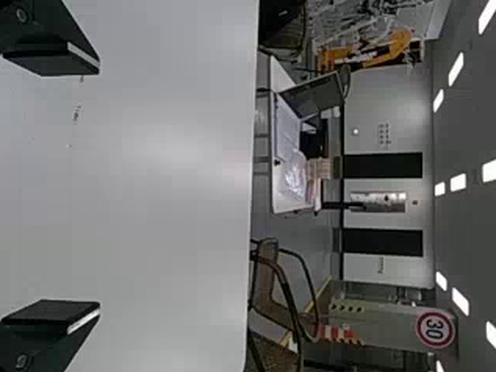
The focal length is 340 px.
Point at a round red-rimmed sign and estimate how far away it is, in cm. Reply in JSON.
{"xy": [437, 332], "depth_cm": 424.4}
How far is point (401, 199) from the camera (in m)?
8.771
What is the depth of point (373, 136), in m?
8.854
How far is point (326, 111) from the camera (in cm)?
168.6
